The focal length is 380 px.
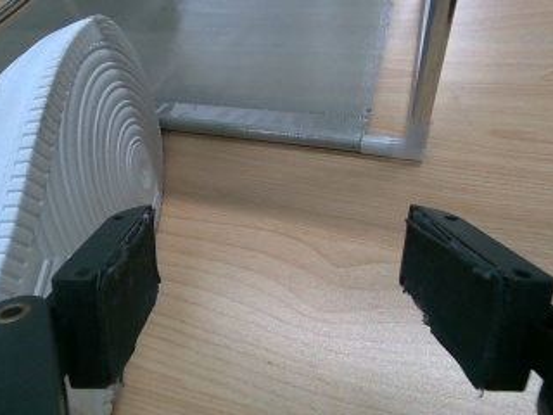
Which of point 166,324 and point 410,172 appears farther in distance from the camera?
point 410,172

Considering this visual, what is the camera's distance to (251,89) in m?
0.280

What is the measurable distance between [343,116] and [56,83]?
6.80 inches

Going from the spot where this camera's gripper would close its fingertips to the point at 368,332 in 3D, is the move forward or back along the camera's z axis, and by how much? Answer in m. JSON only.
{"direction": "forward", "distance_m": 0.060}

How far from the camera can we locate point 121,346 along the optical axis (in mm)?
71

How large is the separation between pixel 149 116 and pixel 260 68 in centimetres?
10.9

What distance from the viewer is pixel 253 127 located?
0.826 feet

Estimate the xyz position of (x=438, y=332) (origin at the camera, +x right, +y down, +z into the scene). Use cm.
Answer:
(3.6, 2.8, 8.6)

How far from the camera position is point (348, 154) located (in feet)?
0.774

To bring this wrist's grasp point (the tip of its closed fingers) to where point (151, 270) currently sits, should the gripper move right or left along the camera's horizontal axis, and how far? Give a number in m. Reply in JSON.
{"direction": "left", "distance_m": 0.031}

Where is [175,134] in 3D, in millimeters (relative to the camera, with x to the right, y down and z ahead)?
(-73, -53, 266)

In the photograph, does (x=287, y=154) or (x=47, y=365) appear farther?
(x=287, y=154)

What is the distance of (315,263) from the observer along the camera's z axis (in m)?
0.195

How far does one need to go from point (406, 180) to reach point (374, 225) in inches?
1.45

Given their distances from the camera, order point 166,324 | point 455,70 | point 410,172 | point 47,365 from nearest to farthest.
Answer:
point 47,365, point 166,324, point 410,172, point 455,70

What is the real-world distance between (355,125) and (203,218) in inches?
4.45

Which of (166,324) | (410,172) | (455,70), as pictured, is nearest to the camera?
(166,324)

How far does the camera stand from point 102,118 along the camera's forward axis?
163 millimetres

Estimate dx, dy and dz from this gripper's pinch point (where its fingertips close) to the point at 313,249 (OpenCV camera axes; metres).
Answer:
(0.020, 0.014, 0.087)

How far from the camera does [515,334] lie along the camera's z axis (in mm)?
70

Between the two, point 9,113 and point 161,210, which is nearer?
point 9,113

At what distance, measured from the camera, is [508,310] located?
0.224 feet

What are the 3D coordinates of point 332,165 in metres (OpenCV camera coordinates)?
(0.034, -0.026, 0.232)

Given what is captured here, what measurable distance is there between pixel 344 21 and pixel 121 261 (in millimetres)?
310

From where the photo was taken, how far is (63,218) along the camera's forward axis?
0.130 metres

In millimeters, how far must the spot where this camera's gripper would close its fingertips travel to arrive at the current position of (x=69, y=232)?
79

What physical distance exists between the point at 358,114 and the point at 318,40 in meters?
0.096
